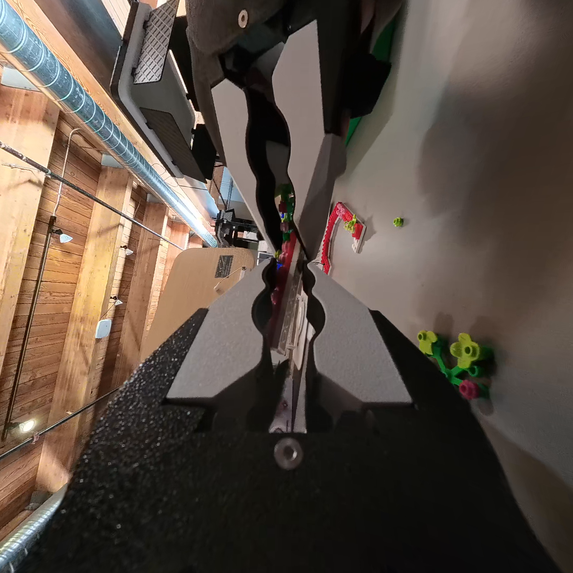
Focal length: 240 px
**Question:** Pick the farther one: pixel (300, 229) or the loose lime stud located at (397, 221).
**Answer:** the loose lime stud located at (397, 221)

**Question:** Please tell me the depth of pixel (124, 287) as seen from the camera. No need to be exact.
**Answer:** 14 ft

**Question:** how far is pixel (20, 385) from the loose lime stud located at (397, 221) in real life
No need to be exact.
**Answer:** 13 ft

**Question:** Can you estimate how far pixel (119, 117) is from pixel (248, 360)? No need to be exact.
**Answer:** 12 ft

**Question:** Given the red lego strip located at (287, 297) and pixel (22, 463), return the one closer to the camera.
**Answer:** the red lego strip located at (287, 297)

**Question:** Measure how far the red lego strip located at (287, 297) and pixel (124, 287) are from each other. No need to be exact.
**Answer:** 17 ft

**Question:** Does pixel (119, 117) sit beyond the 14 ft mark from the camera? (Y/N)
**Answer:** N

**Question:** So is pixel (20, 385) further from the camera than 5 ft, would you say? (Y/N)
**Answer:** Y

